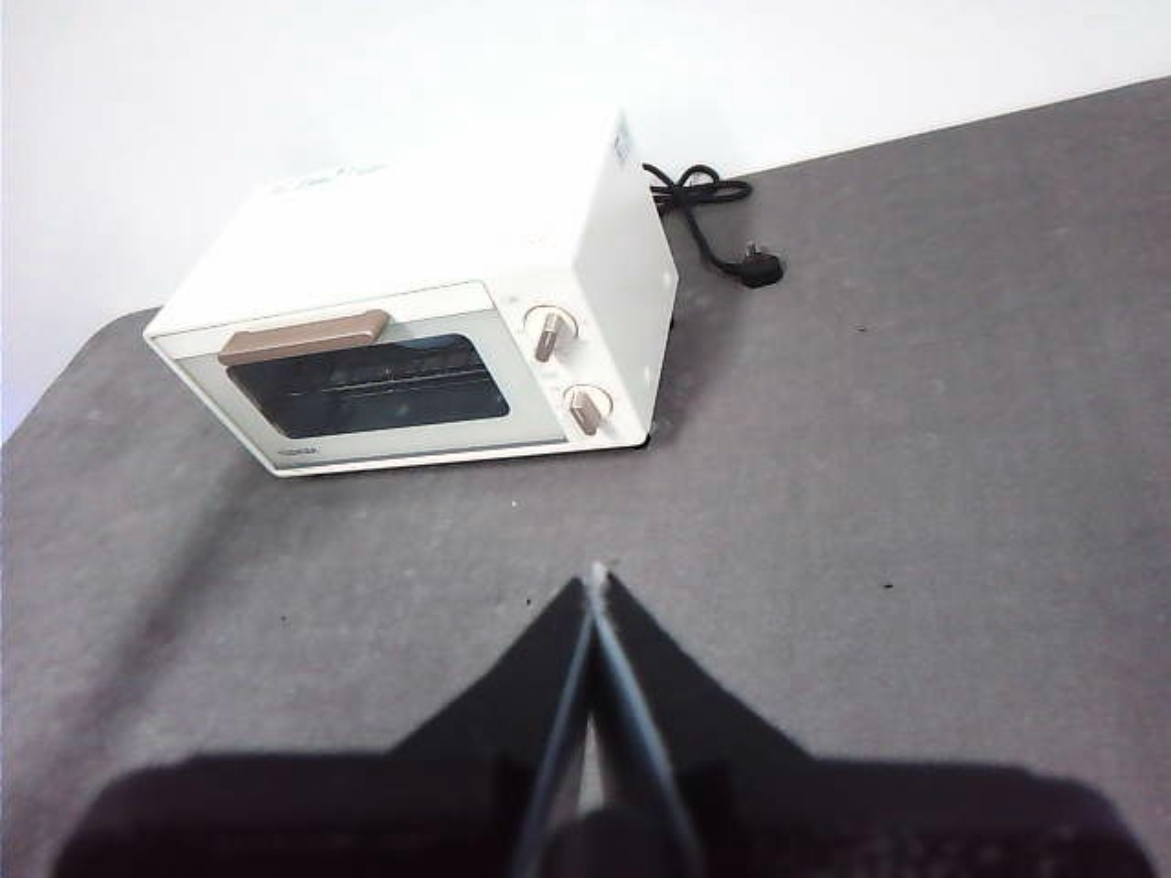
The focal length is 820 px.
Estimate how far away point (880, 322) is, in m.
0.680
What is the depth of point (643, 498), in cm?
63.3
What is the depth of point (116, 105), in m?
0.926
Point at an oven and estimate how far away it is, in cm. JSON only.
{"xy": [419, 300], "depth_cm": 55.7}
